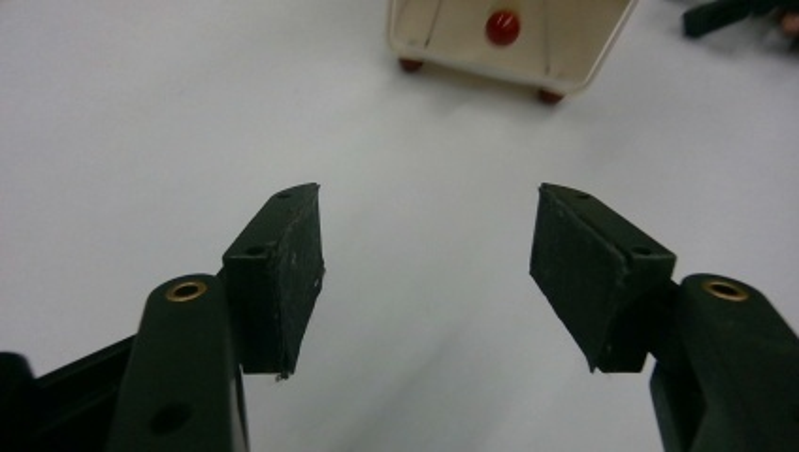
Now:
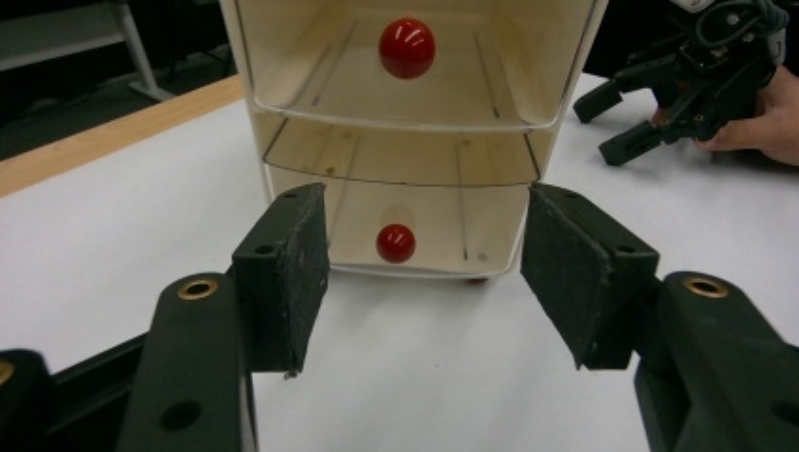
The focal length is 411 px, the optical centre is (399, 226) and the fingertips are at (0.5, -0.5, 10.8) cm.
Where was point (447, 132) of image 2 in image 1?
out of view
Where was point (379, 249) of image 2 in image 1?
[488, 32]
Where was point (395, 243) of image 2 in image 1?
[503, 26]
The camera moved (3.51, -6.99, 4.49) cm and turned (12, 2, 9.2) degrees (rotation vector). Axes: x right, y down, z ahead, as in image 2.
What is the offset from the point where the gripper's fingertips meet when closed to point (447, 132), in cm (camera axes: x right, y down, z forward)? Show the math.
Same point in image 1: out of view, so can't triangulate
Estimated depth ≈ 16.4 cm
Right of the camera = (x − centre x) × depth ÷ focal length = (447 − 399) × 16.4 ÷ 411 = 1.9 cm
Down from the camera = (y − centre y) × depth ÷ focal length = (132 − 226) × 16.4 ÷ 411 = -3.8 cm
Offset = (right, down, depth) − fingertips = (1.9, -3.8, 16.4) − (0.5, -0.5, 10.8) = (1.4, -3.3, 5.6) cm
Between the fingers? no
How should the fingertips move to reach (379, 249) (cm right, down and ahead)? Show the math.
Same point in image 1: (488, 32)
Lens distortion: small
Corrected for the turn = (488, 32) rotated by (-12, -2, -9.2) degrees = (444, 120)
Parallax in y = 120 − 249 = -129 px
Pixels from centre = 120 − 226 = -106 px
Depth = (focal length × move down − pixels from centre × move ahead) ÷ parallax = (411 × (-6.99) − (-106) × 4.49) ÷ (-129) = (-2872.89 − (-475.94)) ÷ (-129) = -2396.95 ÷ (-129) = 18.6 cm
Right of the camera = (x − centre x) × depth ÷ focal length = (379 − 399) × 18.6 ÷ 411 = -0.9 cm
Down from the camera = (y − centre y) × depth ÷ focal length = (249 − 226) × 18.6 ÷ 411 = 1.0 cm
Offset = (right, down, depth) − fingertips = (-0.9, 1.0, 18.6) − (0.5, -0.5, 10.8) = (-1.4, 1.5, 7.8) cm
Between the fingers? no
